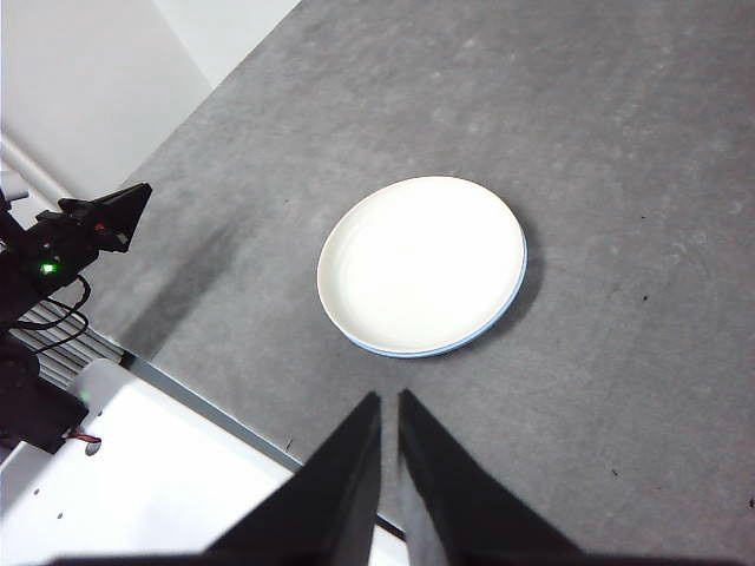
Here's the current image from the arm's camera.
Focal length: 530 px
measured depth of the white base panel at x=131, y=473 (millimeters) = 514
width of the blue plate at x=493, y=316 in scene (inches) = 7.8
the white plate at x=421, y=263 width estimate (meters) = 0.199
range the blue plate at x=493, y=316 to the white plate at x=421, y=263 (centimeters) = 10.8
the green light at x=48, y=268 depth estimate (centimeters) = 49.1
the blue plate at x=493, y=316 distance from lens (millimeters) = 449
